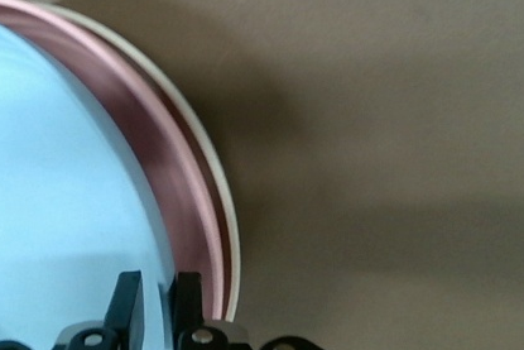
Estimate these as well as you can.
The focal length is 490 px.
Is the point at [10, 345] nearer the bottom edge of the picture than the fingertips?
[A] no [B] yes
[B]
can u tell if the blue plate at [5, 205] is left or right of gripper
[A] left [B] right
[A]
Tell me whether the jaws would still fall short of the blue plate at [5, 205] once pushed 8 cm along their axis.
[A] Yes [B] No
[B]
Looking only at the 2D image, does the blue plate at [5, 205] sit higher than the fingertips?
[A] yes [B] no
[A]
